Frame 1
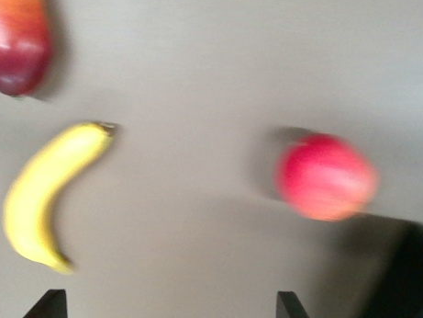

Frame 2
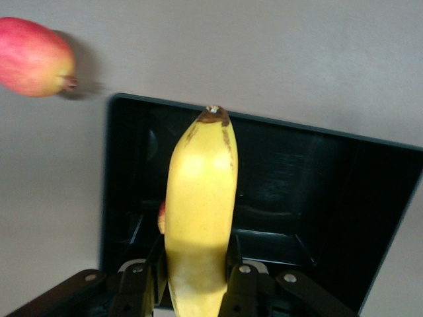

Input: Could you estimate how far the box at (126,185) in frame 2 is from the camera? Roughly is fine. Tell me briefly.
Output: 32 cm, roughly.
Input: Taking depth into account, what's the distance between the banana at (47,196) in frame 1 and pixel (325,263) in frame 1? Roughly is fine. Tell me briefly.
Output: Estimated: 31 cm.
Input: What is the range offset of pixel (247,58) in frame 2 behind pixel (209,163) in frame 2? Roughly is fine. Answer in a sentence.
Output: The gap is 19 cm.
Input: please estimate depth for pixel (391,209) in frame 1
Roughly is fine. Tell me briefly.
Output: 38 cm from the camera.
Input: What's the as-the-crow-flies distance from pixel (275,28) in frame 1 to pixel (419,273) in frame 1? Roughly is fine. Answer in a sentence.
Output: It's about 26 cm.
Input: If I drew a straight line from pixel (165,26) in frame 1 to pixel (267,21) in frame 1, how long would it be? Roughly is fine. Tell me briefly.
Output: roughly 10 cm
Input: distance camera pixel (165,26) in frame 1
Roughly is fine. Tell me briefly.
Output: Approximately 35 cm.
